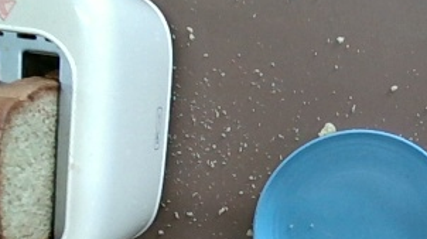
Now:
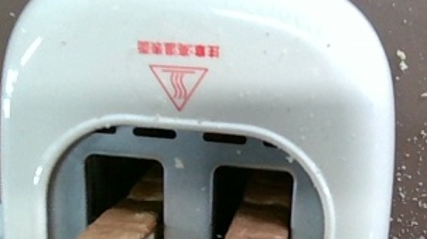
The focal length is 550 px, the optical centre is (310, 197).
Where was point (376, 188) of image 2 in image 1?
[100, 64]
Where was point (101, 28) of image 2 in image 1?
out of view
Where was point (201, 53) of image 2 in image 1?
out of view
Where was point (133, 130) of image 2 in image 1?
out of view
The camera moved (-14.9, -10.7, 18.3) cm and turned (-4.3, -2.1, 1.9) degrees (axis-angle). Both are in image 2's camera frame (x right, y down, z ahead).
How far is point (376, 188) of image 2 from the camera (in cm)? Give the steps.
Match in image 1: (100, 64)
Lens distortion: small
Corrected for the turn = (100, 64) rotated by (4.3, 2.1, -1.9) degrees = (114, 28)
Disparity in x = 114 − 376 = -262 px
Pixels from centre = 114 − 310 = -196 px
Depth = (focal length × move right − pixels from centre × move ahead) ÷ disparity = (550 × (-14.9) − (-196) × 18.3) ÷ (-262) = (-8195 − (-3586.8)) ÷ (-262) = -4608.2 ÷ (-262) = 17.6 cm
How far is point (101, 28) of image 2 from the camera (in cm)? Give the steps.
Match in image 1: out of view, so can't triangulate
Depth ≈ 15.7 cm
